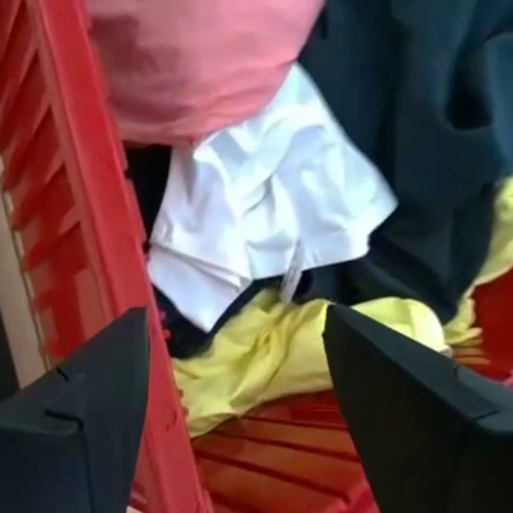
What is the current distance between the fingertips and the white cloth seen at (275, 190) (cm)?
26.4 centimetres.
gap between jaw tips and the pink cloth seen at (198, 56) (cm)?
25.4 centimetres.
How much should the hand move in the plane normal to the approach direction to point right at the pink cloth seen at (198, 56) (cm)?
Left by 1.1 centimetres and up by 7.3 centimetres.
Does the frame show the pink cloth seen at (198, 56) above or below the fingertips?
Above.
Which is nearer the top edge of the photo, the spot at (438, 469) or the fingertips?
The fingertips.
